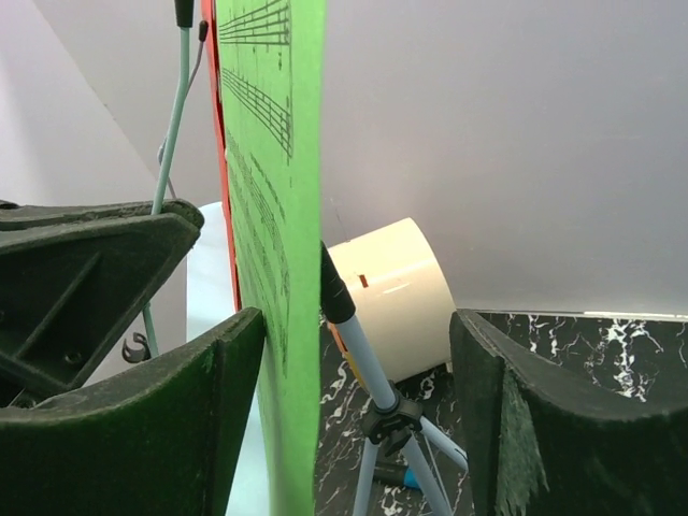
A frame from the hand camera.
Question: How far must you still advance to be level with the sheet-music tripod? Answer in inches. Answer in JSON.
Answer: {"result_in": 3.2}

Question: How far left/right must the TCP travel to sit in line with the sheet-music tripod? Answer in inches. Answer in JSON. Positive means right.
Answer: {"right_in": 1.0}

